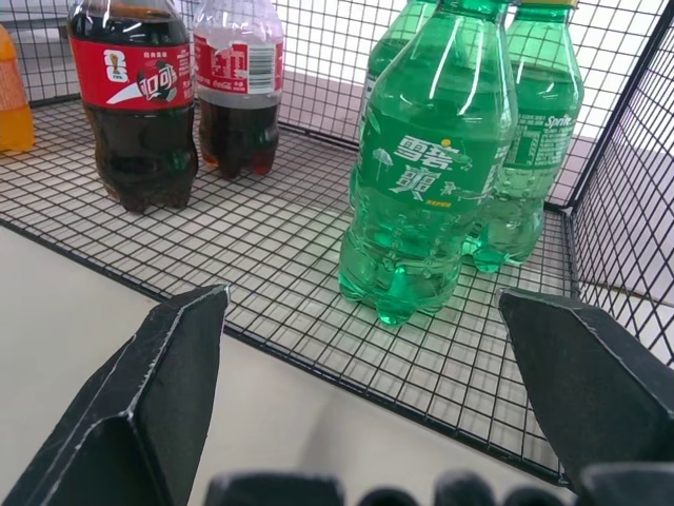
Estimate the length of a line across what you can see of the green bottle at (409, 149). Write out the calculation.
True span: about 5.8 cm
Edges: (363, 134), (493, 177)
Span in pixels = sqrt((493 - 363)^2 + (177 - 134)^2) = 137 px
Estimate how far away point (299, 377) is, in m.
0.184
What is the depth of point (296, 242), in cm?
27.4
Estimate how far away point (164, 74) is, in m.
0.240
